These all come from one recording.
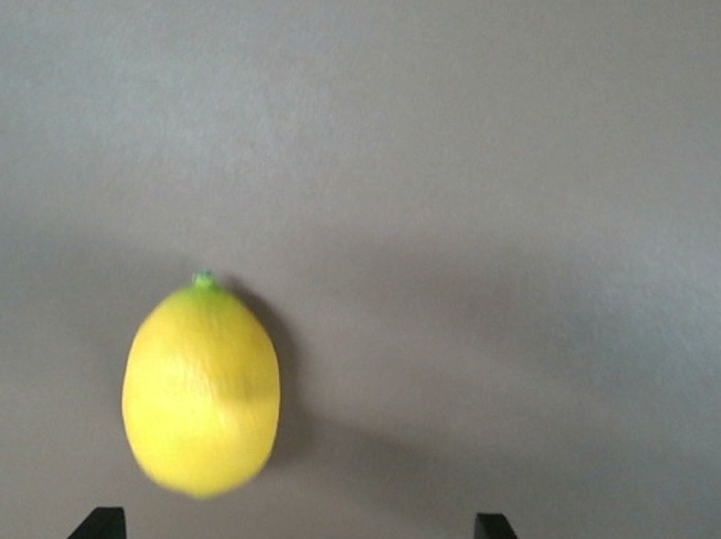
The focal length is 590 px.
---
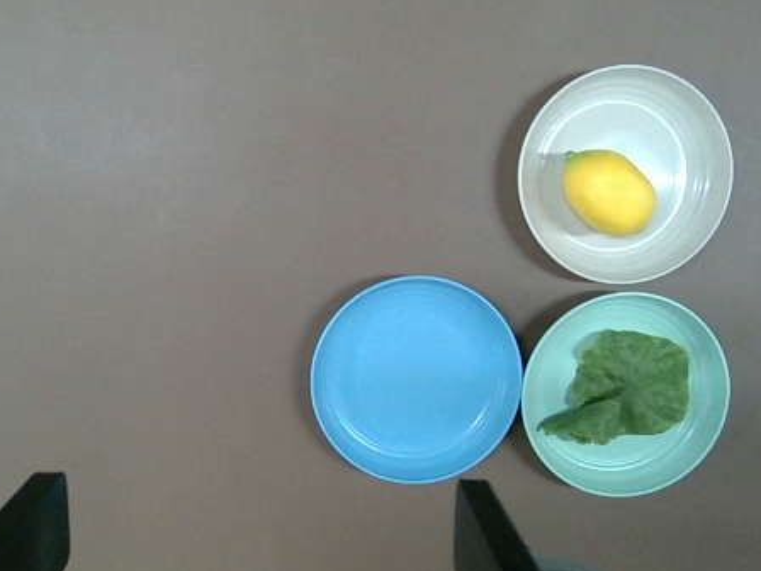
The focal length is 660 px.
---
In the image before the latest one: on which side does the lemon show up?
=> left
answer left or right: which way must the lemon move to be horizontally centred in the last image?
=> left
